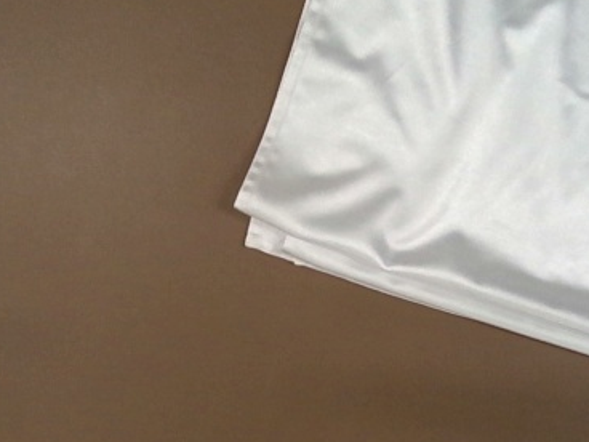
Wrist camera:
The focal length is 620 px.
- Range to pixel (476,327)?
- about 53.9 centimeters
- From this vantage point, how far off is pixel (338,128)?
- about 53.2 centimeters
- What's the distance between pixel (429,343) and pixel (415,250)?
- about 8.4 centimeters
